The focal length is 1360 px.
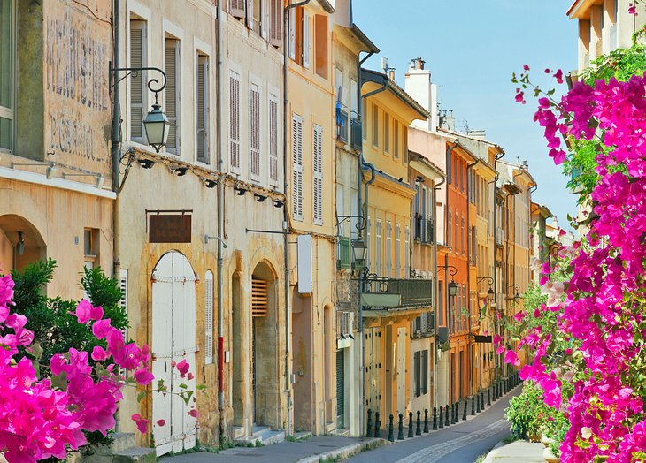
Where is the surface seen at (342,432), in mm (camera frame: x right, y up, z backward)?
(458, -4629, -31203)

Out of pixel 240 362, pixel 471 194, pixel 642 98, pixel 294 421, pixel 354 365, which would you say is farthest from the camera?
pixel 471 194

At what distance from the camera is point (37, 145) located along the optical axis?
1448 cm

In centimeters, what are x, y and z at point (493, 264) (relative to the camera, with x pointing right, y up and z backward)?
(844, -164, -6725)

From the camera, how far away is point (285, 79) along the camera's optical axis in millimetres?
26219

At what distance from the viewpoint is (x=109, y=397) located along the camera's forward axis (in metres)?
5.94

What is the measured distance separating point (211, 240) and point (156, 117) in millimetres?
5392

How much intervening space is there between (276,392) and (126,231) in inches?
357

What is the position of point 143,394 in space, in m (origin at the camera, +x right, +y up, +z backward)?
(-0.92, -0.84, -6.95)

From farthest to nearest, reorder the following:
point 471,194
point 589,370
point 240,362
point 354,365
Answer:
point 471,194, point 354,365, point 240,362, point 589,370

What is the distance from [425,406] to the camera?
150ft

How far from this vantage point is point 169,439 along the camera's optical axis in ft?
61.9

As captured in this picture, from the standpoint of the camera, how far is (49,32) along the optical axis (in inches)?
580

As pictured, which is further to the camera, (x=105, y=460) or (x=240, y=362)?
(x=240, y=362)

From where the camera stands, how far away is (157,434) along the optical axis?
1834 centimetres

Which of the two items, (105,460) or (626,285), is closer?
(626,285)

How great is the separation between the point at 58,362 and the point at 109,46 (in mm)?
10883

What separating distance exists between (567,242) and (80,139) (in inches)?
298

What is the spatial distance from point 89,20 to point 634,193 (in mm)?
10541

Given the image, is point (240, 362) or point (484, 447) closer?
point (240, 362)

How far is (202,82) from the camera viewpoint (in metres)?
21.2

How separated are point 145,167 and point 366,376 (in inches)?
756

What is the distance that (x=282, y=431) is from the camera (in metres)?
25.5
